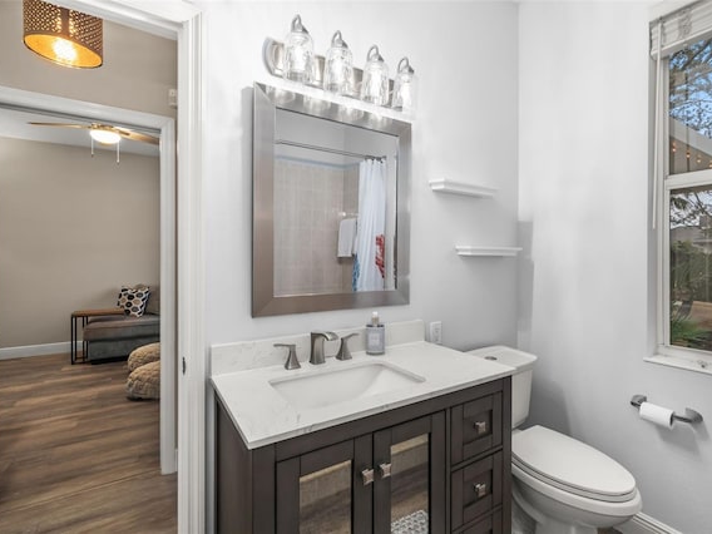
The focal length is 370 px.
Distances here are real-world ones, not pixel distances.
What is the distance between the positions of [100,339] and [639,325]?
16.9ft

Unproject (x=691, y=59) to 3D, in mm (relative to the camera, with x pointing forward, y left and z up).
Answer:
(1549, -1472, 909)

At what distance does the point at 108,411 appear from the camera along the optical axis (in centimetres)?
306

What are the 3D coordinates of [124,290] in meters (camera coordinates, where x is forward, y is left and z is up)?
(5.06, 3.08, -0.31)

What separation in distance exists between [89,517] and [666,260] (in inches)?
118

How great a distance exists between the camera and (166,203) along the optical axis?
215 centimetres

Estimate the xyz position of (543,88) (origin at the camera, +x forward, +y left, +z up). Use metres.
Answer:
(2.04, -1.06, 1.01)

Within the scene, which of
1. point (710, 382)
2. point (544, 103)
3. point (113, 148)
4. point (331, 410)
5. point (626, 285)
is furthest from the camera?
point (113, 148)

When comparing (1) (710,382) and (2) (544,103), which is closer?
(1) (710,382)

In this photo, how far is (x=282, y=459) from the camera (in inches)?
35.2

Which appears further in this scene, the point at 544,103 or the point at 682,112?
the point at 544,103

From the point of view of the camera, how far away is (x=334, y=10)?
5.08 feet

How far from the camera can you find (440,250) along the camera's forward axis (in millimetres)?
1861

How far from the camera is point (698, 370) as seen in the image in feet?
4.71

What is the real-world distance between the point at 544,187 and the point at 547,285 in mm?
554

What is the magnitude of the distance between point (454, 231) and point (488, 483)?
1.14 metres

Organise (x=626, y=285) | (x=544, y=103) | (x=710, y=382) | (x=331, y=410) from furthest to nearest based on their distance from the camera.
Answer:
(x=544, y=103), (x=626, y=285), (x=710, y=382), (x=331, y=410)

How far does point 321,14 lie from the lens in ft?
4.97

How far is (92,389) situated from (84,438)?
1148mm

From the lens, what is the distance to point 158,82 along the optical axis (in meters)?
2.17

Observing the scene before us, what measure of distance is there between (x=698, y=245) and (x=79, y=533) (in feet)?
10.1

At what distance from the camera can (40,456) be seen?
2389 mm

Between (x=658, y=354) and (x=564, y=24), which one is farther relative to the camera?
(x=564, y=24)
